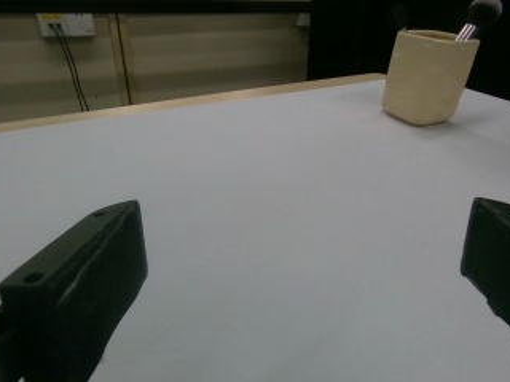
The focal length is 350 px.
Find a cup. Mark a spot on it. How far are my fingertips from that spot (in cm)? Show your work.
Where the fingertips would meet: at (299, 214), depth ≈ 11.4 cm
Cup: at (432, 59), depth ≈ 41.4 cm
Ahead = object depth − fingertip depth = 41.4 − 11.4 = 30.0 cm
Right of the fingertips ≈ 18.6 cm
Down from the fingertips ≈ -16.6 cm
Straight-line distance = √(ahead² + right² + down²) = √(30.0² + 18.6² + (-16.6)²) = 39.0 cm
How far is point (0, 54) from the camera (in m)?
1.153
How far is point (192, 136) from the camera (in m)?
0.393
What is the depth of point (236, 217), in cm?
27.2
